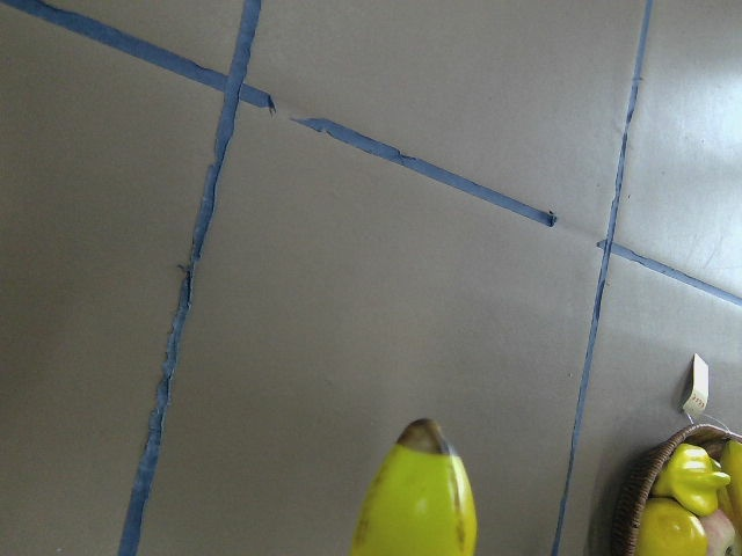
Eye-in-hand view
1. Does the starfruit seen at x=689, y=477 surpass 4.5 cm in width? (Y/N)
Y
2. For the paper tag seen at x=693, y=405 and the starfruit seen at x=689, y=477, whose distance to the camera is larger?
The paper tag is the more distant one.
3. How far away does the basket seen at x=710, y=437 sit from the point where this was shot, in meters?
0.608 m from the camera.
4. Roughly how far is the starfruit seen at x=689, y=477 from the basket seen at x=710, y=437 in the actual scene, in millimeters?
Approximately 101 mm.
